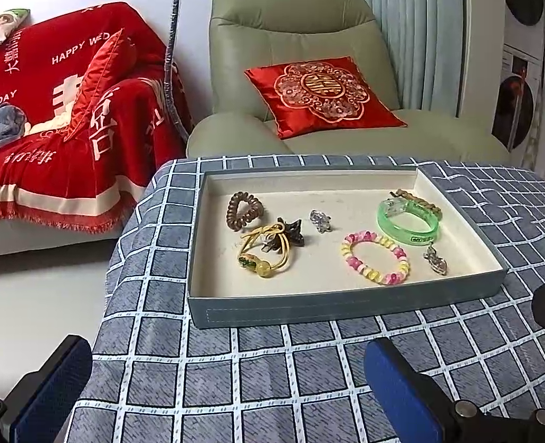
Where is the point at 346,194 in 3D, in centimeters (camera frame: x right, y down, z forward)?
(9.7, -3.6, 41.4)

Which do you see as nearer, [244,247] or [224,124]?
[244,247]

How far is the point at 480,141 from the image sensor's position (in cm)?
85.9

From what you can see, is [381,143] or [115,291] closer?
[115,291]

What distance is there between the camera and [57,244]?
940mm

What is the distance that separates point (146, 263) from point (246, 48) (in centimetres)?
108.8

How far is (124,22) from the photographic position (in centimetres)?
116.7

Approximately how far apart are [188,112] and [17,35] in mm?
1009

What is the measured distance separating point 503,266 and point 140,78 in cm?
103.5

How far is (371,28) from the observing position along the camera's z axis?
4.030 ft

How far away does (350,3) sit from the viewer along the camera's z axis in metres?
1.179

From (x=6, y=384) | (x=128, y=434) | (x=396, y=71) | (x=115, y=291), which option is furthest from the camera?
(x=396, y=71)

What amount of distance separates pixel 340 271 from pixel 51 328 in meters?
0.993

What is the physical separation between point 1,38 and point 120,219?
117.8 cm

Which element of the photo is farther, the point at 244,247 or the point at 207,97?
the point at 207,97

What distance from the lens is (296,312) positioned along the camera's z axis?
0.237m

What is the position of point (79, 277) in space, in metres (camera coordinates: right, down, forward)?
(-0.701, 0.200, 1.031)

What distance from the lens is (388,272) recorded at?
11.48 inches

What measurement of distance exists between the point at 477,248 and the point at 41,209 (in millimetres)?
1059

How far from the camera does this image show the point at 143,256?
303mm

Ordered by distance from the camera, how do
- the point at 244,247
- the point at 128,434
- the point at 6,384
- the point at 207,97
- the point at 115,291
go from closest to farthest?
the point at 128,434 < the point at 115,291 < the point at 244,247 < the point at 6,384 < the point at 207,97

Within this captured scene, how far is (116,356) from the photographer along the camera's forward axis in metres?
0.207

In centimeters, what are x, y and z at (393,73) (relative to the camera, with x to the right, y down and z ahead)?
(56.5, -66.7, 130.0)
